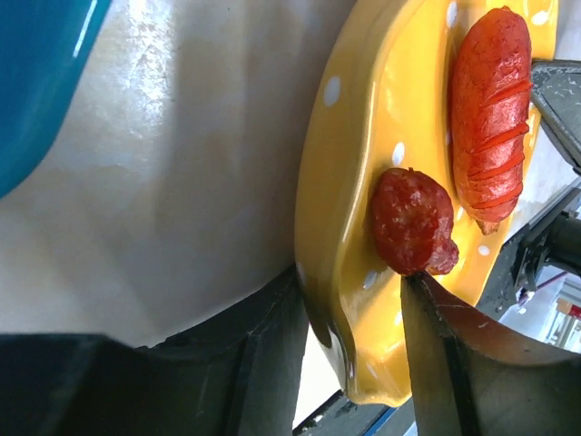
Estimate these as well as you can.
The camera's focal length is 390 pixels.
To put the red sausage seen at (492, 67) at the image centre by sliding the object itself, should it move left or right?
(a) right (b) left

b

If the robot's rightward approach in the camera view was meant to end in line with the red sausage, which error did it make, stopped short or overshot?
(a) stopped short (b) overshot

a

